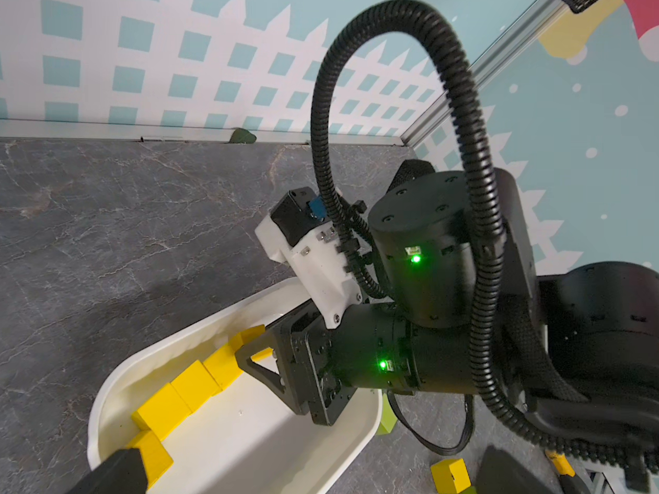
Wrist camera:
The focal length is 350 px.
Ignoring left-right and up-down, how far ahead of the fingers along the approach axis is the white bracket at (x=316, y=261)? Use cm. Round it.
Approx. 16 cm
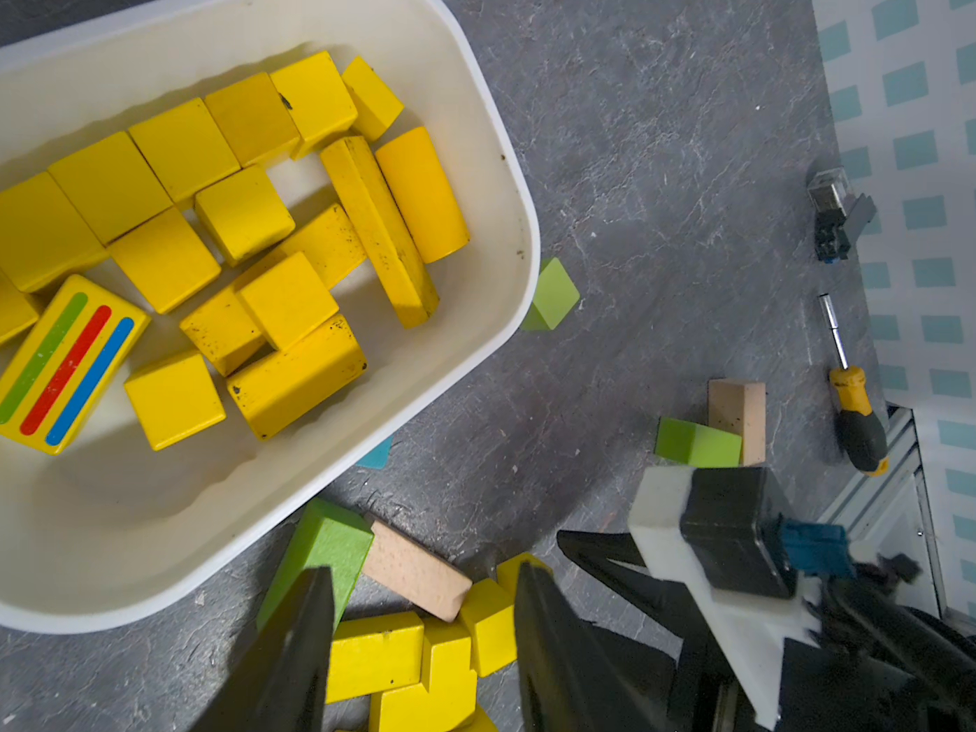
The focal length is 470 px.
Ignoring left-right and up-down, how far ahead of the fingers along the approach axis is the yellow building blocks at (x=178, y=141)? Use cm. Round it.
Approx. 14 cm
